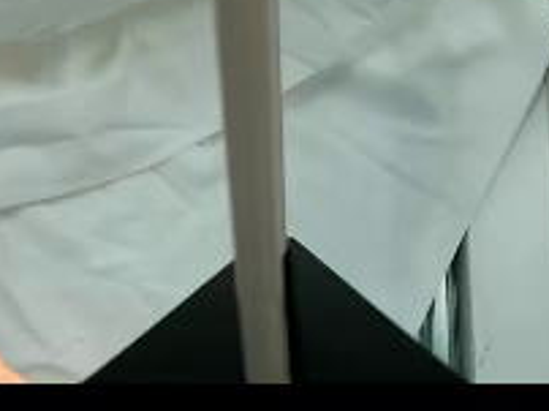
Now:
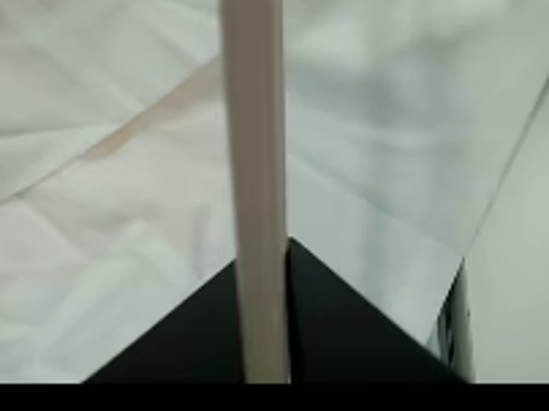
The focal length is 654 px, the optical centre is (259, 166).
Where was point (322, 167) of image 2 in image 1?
[359, 149]
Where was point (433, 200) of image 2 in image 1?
[445, 179]
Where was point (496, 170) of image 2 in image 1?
[495, 160]
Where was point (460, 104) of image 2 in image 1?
[468, 109]
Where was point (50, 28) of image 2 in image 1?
[161, 36]
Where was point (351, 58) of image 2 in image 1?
[385, 70]
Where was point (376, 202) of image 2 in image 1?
[400, 178]
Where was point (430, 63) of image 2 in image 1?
[446, 77]
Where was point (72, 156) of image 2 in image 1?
[174, 128]
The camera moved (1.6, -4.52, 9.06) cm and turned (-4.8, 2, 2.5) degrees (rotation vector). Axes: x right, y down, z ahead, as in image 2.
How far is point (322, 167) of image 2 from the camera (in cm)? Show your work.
In image 1: (359, 149)
Lens distortion: small
Corrected for the turn = (359, 149) rotated by (4.8, -2, -2.5) degrees = (334, 90)
Disparity in y = 90 - 167 = -77 px
Pixels from centre = 90 - 166 = -76 px
Depth = (focal length · move down - pixels from centre · move ahead) / disparity = (654 · (-4.52) - (-76) · 9.06) / (-77) = (-2956.08 - (-688.56)) / (-77) = -2267.52 / (-77) = 29.4 cm
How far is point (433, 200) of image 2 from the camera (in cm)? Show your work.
In image 1: (445, 179)
Lens distortion: small
Corrected for the turn = (445, 179) rotated by (4.8, -2, -2.5) degrees = (420, 117)
Disparity in y = 117 - 200 = -83 px
Pixels from centre = 117 - 166 = -49 px
Depth = (focal length · move down - pixels from centre · move ahead) / disparity = (654 · (-4.52) - (-49) · 9.06) / (-83) = (-2956.08 - (-443.94)) / (-83) = -2512.14 / (-83) = 30.3 cm
